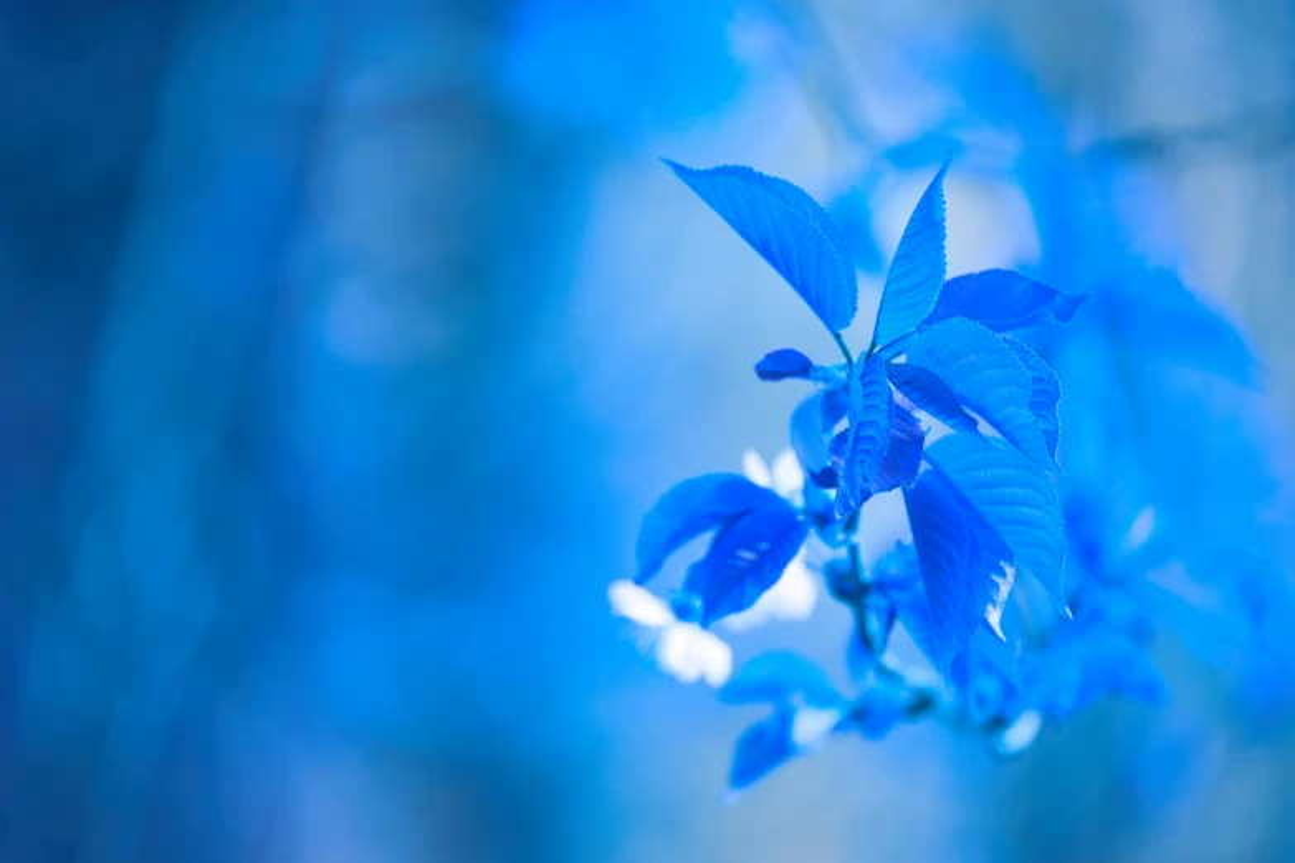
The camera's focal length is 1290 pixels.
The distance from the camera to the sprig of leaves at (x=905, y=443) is 33.4 cm.
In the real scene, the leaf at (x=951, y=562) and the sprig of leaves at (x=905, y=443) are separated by 3.6 cm, point to point.
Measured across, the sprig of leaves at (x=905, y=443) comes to 11.6 cm.
